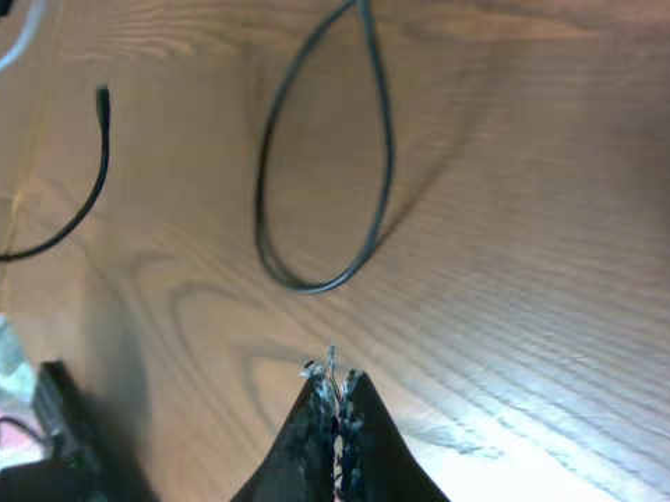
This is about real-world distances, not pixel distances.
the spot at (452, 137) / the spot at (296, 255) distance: 12 cm
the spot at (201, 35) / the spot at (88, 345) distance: 35 cm
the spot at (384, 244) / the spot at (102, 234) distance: 40 cm
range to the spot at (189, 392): 36 cm
